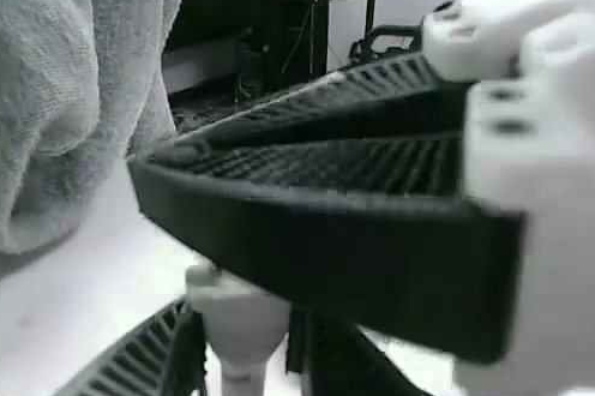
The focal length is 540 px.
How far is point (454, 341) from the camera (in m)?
0.065
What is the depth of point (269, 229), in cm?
7.0
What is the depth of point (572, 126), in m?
0.061
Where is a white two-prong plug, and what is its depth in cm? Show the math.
Location: (236, 329)
Opposite edges: (213, 348), (288, 324)
Size in the image = sqrt((288 - 213)**2 + (348 - 324)**2) = 79 px
Real size ~ 1.8 cm
Distance = focal length * real size / size in the image = 540 * 1.8 / 79 = 12.3 cm
